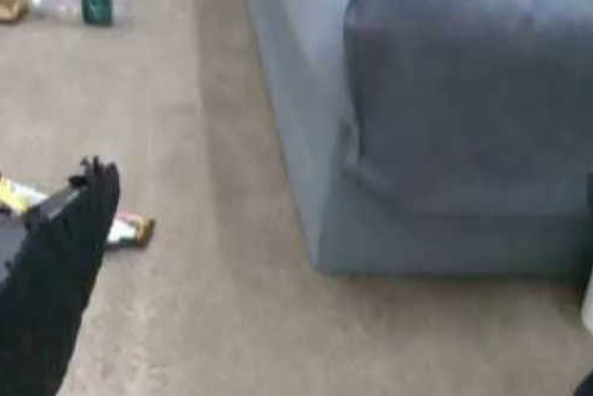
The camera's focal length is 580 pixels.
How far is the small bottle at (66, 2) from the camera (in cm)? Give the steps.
Physical size ≈ 18.3 cm
Edge pixels: (29, 2), (129, 2)
Size in pixels = 129 − 29 = 100 px
Distance from the camera = focal length × physical size / size in pixels = 580 × 18.3 / 100 = 106.1 cm
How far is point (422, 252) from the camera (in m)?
0.737
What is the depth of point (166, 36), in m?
1.149
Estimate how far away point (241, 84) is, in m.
1.062
